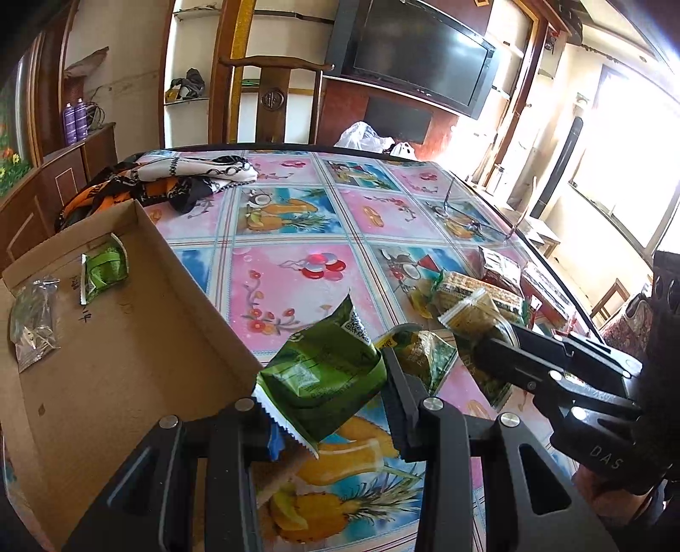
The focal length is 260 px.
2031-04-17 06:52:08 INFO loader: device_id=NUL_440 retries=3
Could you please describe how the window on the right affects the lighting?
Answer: The window is very bright and washed out, with strong daylight coming in from that side.
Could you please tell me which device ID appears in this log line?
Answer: The device ID in the log line is NUL_440.
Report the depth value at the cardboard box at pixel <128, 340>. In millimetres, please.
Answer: Maybe 147 mm.
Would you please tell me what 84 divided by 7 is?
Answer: It is 12.
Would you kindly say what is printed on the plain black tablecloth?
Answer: It isn't plain black; it's colourful, with fruit pictures.
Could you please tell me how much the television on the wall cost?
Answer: Sorry, the photo can't tell me its price.
